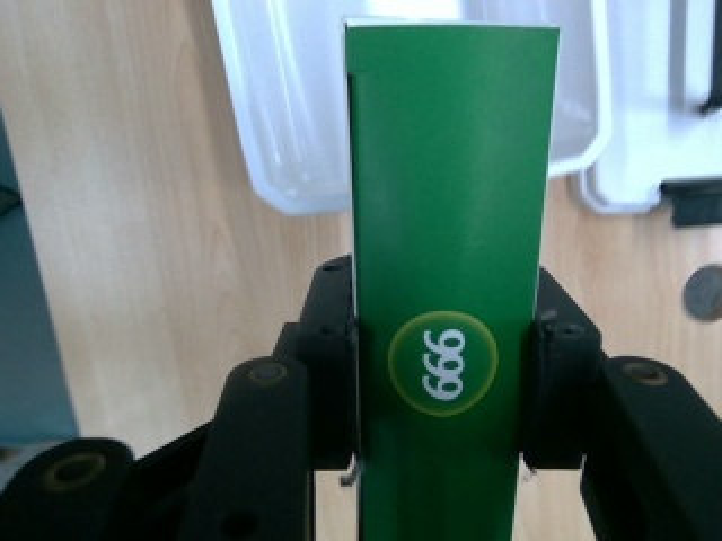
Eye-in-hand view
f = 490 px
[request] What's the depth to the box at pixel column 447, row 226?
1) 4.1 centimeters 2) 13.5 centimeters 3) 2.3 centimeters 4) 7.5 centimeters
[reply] 4
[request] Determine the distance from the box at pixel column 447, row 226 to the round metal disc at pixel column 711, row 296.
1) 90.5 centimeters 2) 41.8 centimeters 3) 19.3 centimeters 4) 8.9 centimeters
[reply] 2
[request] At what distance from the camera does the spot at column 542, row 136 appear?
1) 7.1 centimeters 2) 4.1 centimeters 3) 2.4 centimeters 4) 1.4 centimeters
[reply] 1
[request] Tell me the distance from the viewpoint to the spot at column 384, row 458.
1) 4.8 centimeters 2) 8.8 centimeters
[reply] 2
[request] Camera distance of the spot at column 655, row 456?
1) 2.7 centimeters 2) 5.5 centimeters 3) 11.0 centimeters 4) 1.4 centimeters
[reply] 2
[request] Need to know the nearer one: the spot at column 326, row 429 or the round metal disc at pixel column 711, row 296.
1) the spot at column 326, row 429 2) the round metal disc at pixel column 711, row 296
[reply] 1
